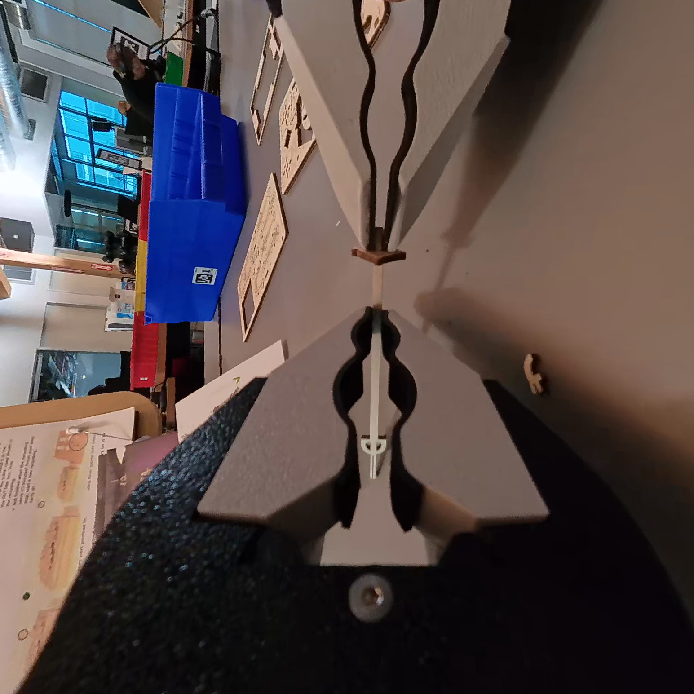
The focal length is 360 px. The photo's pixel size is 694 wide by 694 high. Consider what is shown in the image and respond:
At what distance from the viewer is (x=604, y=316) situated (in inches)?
3.48

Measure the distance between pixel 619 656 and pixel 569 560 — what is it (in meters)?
0.014

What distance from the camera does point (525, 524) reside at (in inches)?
2.38

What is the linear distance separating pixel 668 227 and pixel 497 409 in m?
0.057

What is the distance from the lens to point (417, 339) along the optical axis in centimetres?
11.1

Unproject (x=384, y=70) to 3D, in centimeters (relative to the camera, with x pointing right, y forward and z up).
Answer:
(2.2, 19.1, 14.7)

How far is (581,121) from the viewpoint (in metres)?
0.096

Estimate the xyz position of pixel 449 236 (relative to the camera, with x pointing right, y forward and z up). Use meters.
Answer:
(0.042, 0.141, 0.044)

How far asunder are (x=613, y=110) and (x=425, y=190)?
52 mm

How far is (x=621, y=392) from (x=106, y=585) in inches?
4.34

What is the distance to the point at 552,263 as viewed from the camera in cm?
10.2

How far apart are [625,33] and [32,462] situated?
59.4 centimetres

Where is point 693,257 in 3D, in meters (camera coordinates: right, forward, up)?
(0.076, 0.073, 0.020)

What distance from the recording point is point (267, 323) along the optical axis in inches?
14.18

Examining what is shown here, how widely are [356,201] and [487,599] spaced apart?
4.15 inches

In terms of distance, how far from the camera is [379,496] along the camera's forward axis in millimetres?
175

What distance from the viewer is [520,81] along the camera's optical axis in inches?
4.53

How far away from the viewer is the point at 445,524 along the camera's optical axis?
0.066 m
